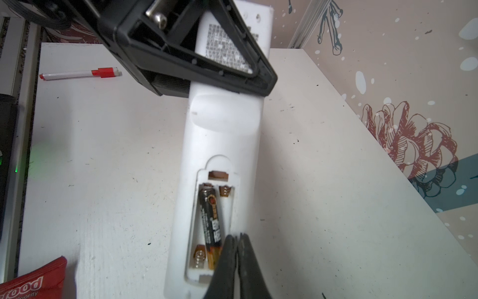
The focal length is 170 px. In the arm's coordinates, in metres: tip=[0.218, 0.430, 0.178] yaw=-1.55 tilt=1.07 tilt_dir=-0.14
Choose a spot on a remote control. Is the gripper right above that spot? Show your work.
Remote control: at (222, 129)
Going straight down, the gripper lands at: (203, 255)
Offset right in the image ≈ -0.015 m, after correcting for the viewing angle (in raw pixels, the point is right of the landing spot)
Offset up in the image ≈ 0.054 m
Image right, in the arm's axes = (cos(yaw), sin(yaw)) = (cos(-1.55), sin(-1.55)) = (0.021, -1.000)
Image up, in the arm's axes = (-sin(yaw), cos(yaw)) = (1.000, 0.021)
Move = offset right × image right + offset up × image up = -0.015 × (0.021, -1.000) + 0.054 × (1.000, 0.021) = (0.054, 0.016) m
Goal = tip + move = (0.218, 0.430) + (0.054, 0.016) = (0.272, 0.446) m
Distance to move = √(0.054² + 0.016²) = 0.056 m
Lined up (within 0.02 m)? 0.056 ≥ 0.02, so no
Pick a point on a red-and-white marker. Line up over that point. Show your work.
Red-and-white marker: at (80, 73)
Going straight down, the gripper lands at: (203, 255)
Offset right in the image ≈ -0.251 m
Offset up in the image ≈ 0.265 m
Image right, in the arm's axes = (cos(yaw), sin(yaw)) = (cos(-1.55), sin(-1.55)) = (0.021, -1.000)
Image up, in the arm's axes = (-sin(yaw), cos(yaw)) = (1.000, 0.021)
Move = offset right × image right + offset up × image up = -0.251 × (0.021, -1.000) + 0.265 × (1.000, 0.021) = (0.260, 0.257) m
Goal = tip + move = (0.218, 0.430) + (0.260, 0.257) = (0.478, 0.687) m
Distance to move = √(0.260² + 0.257²) = 0.366 m
Lined up before the move (within 0.02 m)? 0.366 ≥ 0.02, so no
